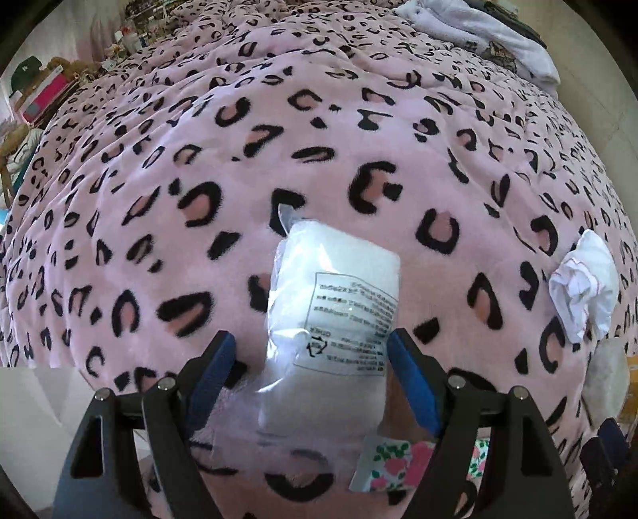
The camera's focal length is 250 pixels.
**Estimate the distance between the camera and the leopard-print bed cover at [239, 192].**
about 15.3 cm

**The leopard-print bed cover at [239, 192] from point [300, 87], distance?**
about 13.0 cm

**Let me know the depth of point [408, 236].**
about 13.9 cm

